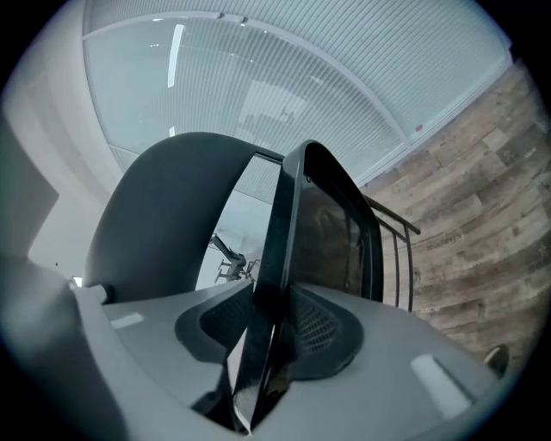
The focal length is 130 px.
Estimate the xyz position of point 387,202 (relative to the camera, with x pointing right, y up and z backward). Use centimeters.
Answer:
(71.9, 10.4, -67.5)

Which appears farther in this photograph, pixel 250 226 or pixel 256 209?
pixel 250 226

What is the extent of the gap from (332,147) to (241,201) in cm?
104.1

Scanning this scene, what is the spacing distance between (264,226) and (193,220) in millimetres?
1717

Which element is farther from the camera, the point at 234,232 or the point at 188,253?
the point at 234,232

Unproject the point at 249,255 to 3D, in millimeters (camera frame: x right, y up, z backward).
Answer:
(-644, -905, -3156)

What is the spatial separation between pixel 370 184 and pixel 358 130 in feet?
1.398

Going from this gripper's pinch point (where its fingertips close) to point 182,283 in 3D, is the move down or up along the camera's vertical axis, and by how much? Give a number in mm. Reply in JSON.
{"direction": "down", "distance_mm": 34}

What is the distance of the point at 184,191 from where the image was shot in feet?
0.544

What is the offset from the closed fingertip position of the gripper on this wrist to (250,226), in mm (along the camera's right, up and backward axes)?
(-372, -65, -1850)

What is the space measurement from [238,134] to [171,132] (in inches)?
22.28

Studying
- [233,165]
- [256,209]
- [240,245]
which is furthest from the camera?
[240,245]

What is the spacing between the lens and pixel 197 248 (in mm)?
160

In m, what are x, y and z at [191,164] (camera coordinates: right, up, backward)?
(-0.132, 0.087, -0.176)

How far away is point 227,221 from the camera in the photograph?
1938 mm

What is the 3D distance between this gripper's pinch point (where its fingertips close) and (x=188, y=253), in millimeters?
117

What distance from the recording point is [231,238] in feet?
8.522

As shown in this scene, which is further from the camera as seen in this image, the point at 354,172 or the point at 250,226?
the point at 250,226

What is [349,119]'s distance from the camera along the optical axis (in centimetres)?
55.4

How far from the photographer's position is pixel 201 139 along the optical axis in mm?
191

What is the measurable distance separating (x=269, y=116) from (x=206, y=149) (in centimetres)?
64.6

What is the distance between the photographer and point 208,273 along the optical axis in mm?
3132

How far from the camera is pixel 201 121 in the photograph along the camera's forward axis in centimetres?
67.5

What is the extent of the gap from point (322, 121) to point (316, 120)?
0.035 meters

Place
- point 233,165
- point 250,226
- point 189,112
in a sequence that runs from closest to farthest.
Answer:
point 233,165
point 189,112
point 250,226

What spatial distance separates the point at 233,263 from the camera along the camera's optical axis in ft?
7.603

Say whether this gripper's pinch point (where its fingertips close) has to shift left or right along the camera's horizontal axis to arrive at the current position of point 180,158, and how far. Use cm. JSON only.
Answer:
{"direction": "left", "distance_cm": 14.5}
